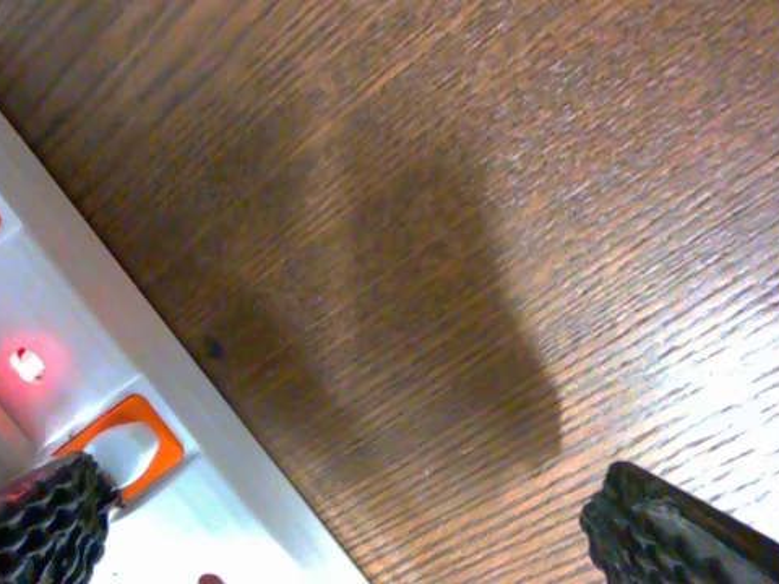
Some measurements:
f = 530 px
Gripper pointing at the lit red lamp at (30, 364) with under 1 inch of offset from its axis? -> no
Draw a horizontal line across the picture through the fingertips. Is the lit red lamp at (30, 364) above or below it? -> above
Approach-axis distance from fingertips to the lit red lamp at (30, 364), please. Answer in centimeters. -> 0.7 centimeters
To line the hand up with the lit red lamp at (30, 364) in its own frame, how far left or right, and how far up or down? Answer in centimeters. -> 5.7 centimeters left, then 2.0 centimeters up
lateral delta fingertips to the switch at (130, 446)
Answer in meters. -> 0.040 meters left
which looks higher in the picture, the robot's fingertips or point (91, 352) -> point (91, 352)
